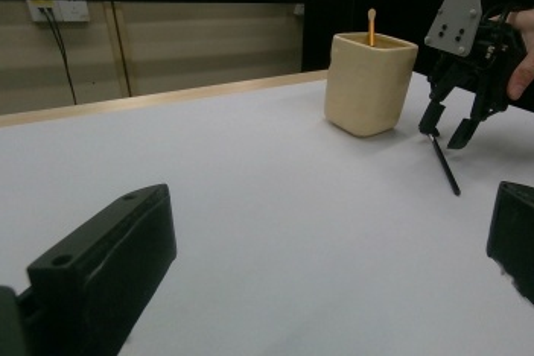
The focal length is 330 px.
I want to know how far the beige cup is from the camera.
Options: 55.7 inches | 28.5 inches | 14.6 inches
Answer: 14.6 inches
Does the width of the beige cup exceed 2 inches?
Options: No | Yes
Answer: Yes
